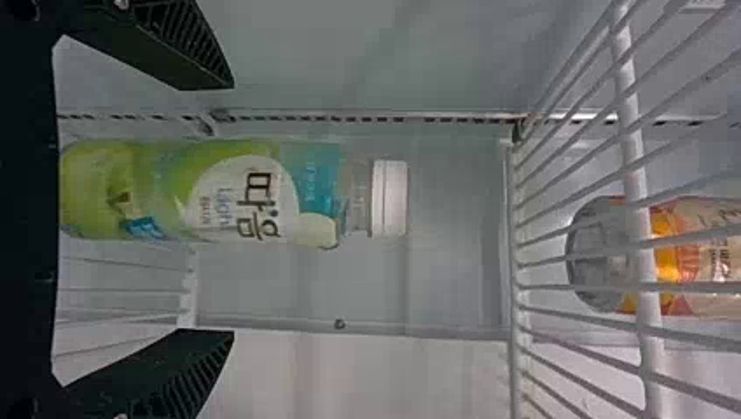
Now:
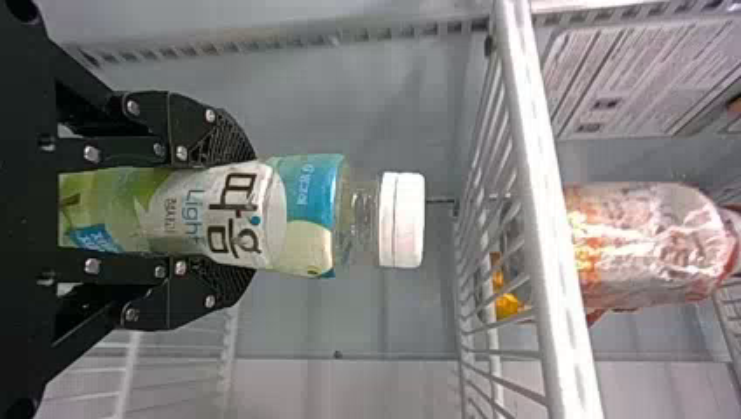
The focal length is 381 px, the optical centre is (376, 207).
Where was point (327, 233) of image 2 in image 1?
moved
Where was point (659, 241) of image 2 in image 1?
out of view
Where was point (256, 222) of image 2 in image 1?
moved
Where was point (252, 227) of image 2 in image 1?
moved
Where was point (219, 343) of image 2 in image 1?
[174, 306]
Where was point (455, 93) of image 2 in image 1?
out of view
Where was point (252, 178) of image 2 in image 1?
moved
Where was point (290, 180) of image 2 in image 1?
moved
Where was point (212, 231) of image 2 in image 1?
moved
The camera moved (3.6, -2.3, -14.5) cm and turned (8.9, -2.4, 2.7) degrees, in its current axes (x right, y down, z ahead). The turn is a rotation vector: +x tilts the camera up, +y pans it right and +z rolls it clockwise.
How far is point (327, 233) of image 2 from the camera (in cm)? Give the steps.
In image 1: it moved, so can't triangulate
Depth ≈ 13.7 cm
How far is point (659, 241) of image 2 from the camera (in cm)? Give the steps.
In image 1: out of view, so can't triangulate
Depth ≈ 17.7 cm
